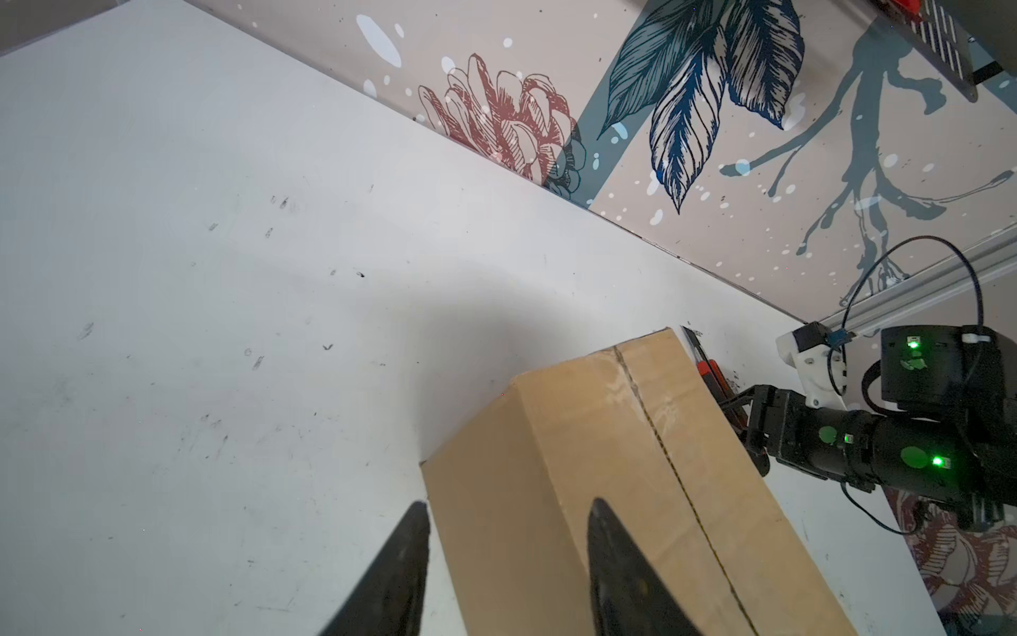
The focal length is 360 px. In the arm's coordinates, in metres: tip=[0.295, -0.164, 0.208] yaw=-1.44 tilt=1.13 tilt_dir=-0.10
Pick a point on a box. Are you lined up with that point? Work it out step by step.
Box: at (609, 425)
Going straight down, the gripper lands at: (375, 554)
Offset right in the image ≈ 0.073 m
Offset up in the image ≈ 0.042 m
Image right, in the arm's axes = (cos(yaw), sin(yaw)) = (cos(-1.44), sin(-1.44)) = (0.130, -0.991)
Image up, in the arm's axes = (-sin(yaw), cos(yaw)) = (0.991, 0.130)
Move = offset right × image right + offset up × image up = 0.073 × (0.130, -0.991) + 0.042 × (0.991, 0.130) = (0.051, -0.067) m
New position = tip + move = (0.295, -0.164) + (0.051, -0.067) = (0.346, -0.231) m
Length of the move = √(0.051² + (-0.067)²) = 0.084 m
Lined up (within 0.02 m)? 0.084 ≥ 0.02, so no
